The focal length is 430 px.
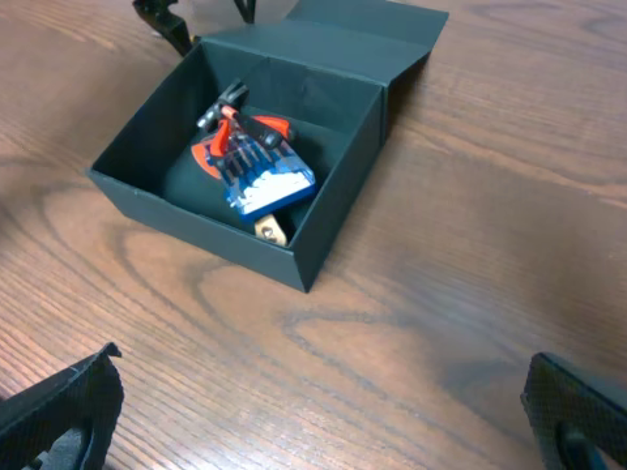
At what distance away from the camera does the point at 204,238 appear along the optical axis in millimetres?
364

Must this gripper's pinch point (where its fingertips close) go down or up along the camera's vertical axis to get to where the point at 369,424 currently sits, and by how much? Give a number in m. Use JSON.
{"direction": "down", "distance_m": 0.105}

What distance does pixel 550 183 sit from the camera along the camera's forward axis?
399 millimetres

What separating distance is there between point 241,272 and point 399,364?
6.18 inches

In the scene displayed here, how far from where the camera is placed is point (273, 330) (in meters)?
0.352

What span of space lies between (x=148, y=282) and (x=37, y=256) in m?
0.122

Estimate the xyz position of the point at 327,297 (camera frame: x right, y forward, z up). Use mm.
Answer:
(12, 362, -53)

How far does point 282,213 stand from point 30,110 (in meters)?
0.361

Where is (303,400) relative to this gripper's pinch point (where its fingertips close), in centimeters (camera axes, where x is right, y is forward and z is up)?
(-0.8, 22.8, -9.2)

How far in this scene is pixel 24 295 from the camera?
389 mm

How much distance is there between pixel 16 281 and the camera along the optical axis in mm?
397

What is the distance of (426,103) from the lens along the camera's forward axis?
46.4 centimetres

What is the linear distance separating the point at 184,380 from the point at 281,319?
90 mm

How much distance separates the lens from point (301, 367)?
1.101ft

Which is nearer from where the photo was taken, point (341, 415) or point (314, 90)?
point (341, 415)

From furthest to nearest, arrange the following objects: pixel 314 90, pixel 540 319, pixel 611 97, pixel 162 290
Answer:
pixel 611 97
pixel 314 90
pixel 162 290
pixel 540 319

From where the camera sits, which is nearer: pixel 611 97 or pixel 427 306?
pixel 427 306

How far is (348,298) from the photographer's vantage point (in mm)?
361

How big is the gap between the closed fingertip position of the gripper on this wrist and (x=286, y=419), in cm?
24.7

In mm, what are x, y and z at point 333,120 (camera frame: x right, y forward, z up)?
(21, 436, 118)

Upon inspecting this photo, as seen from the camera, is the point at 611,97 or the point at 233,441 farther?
the point at 611,97

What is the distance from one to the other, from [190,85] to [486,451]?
417 millimetres

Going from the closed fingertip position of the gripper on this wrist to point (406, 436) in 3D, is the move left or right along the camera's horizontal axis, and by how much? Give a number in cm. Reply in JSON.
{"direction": "right", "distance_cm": 6.7}

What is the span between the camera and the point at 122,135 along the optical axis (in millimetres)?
372

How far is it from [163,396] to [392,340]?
18.6cm

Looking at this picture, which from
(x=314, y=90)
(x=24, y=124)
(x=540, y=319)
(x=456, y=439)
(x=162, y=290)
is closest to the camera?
(x=456, y=439)

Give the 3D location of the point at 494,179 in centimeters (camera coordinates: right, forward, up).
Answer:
(17.5, 40.7, 5.4)
